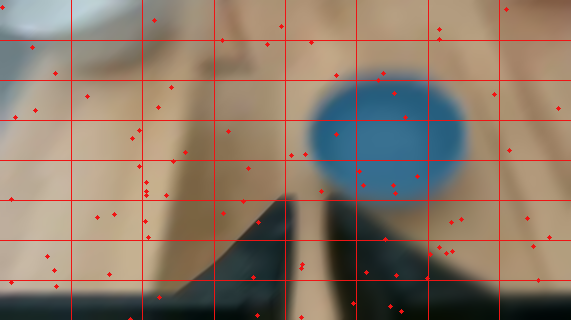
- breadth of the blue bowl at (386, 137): 14.0cm
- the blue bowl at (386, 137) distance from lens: 40.8cm
